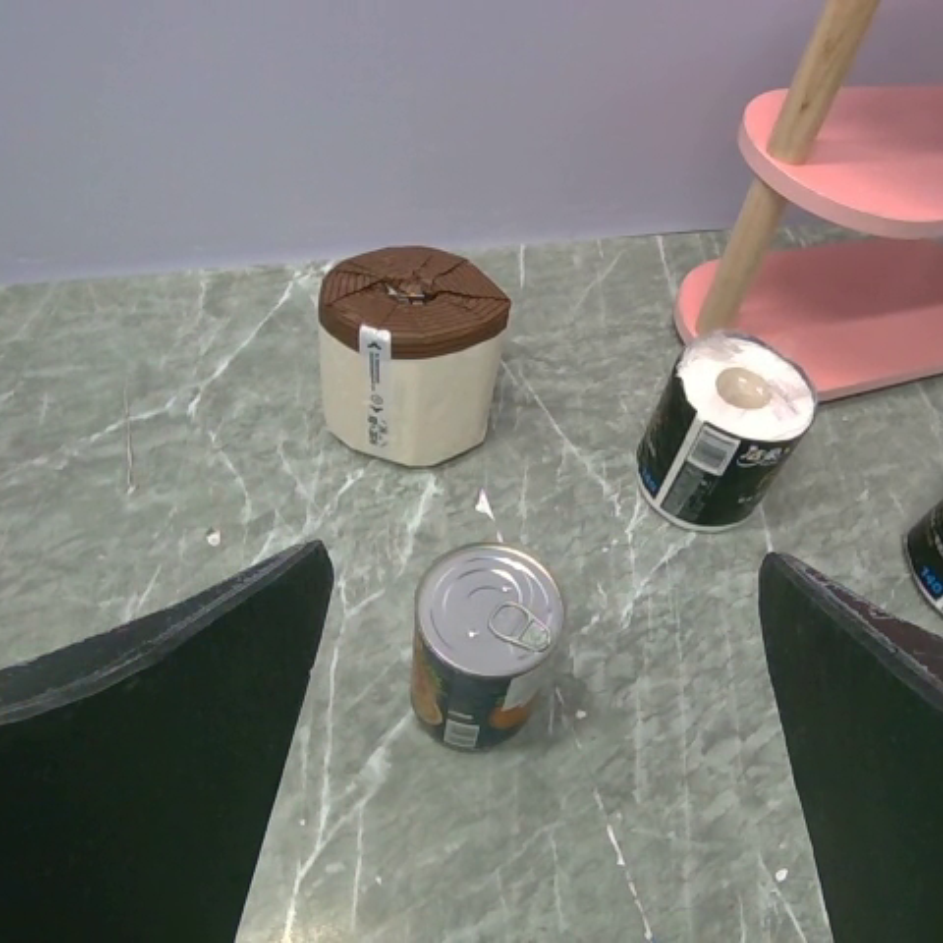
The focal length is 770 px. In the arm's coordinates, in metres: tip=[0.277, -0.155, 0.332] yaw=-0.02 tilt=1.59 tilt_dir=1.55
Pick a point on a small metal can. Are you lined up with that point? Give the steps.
Small metal can: at (488, 600)
Spot straight below the gripper: (433, 910)
Error right in the picture: about 0.005 m
Error up in the picture: about 0.116 m
Picture right, in the arm's axes = (cos(yaw), sin(yaw)) = (cos(-0.02), sin(-0.02)) = (1.000, -0.020)
Picture up, in the arm's axes = (-sin(yaw), cos(yaw)) = (0.020, 1.000)
Move = error right * picture right + error up * picture up = 0.005 * (1.000, -0.020) + 0.116 * (0.020, 1.000) = (0.007, 0.116) m
New position = tip + move = (0.277, -0.155) + (0.007, 0.116) = (0.284, -0.039) m
Length of the move = sqrt(0.007^2 + 0.116^2) = 0.116 m
Lined up (within 0.02 m)? 0.116 >= 0.02, so no
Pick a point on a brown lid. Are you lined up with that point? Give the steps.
Brown lid: at (419, 293)
Spot straight below the gripper: (433, 910)
Error right in the picture: about -0.060 m
Error up in the picture: about 0.329 m
Picture right, in the arm's axes = (cos(yaw), sin(yaw)) = (cos(-0.02), sin(-0.02)) = (1.000, -0.020)
Picture up, in the arm's axes = (-sin(yaw), cos(yaw)) = (0.020, 1.000)
Move = error right * picture right + error up * picture up = -0.060 * (1.000, -0.020) + 0.329 * (0.020, 1.000) = (-0.053, 0.330) m
New position = tip + move = (0.277, -0.155) + (-0.053, 0.330) = (0.224, 0.175) m
Length of the move = sqrt((-0.053)^2 + 0.330^2) = 0.334 m
Lined up (within 0.02 m)? 0.334 >= 0.02, so no
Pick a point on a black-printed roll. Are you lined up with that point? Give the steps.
Black-printed roll: at (737, 403)
Spot straight below the gripper: (433, 910)
Error right in the picture: about 0.154 m
Error up in the picture: about 0.283 m
Picture right, in the arm's axes = (cos(yaw), sin(yaw)) = (cos(-0.02), sin(-0.02)) = (1.000, -0.020)
Picture up, in the arm's axes = (-sin(yaw), cos(yaw)) = (0.020, 1.000)
Move = error right * picture right + error up * picture up = 0.154 * (1.000, -0.020) + 0.283 * (0.020, 1.000) = (0.160, 0.280) m
New position = tip + move = (0.277, -0.155) + (0.160, 0.280) = (0.437, 0.125) m
Length of the move = sqrt(0.160^2 + 0.280^2) = 0.322 m
Lined up (within 0.02 m)? 0.322 >= 0.02, so no
